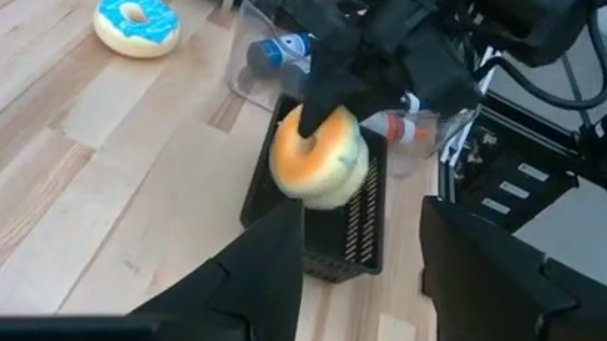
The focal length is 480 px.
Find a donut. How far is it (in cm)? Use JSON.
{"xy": [136, 22], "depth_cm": 47.1}
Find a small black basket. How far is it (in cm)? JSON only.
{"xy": [340, 228], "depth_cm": 42.3}
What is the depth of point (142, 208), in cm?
37.0
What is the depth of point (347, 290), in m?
0.397
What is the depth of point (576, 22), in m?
0.310
